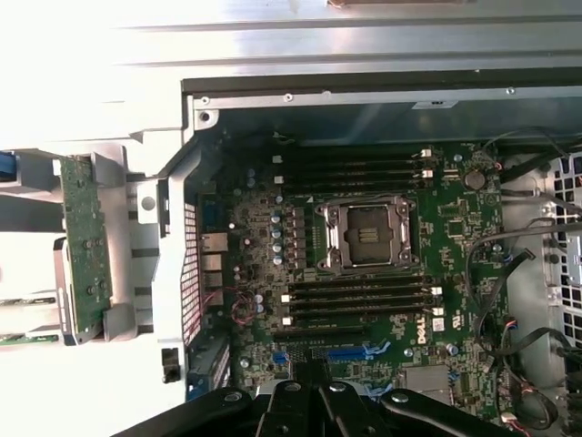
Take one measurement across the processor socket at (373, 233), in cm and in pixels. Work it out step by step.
Real size: about 8.3 cm
Edges: (326, 237), (409, 231)
Size in the image = sqrt((409 - 326)^2 + (237 - 231)^2) = 83 px
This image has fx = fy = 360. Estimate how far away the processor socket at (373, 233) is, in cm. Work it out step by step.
Distance = focal length * real size / size in the image = 360 * 8.3 / 83 = 36.0 cm
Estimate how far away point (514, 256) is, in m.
0.369
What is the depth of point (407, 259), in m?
0.358
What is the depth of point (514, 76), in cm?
22.3
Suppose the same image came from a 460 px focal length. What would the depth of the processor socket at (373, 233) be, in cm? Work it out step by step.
Distance = focal length * real size / size in the image = 460 * 8.3 / 83 = 46.0 cm
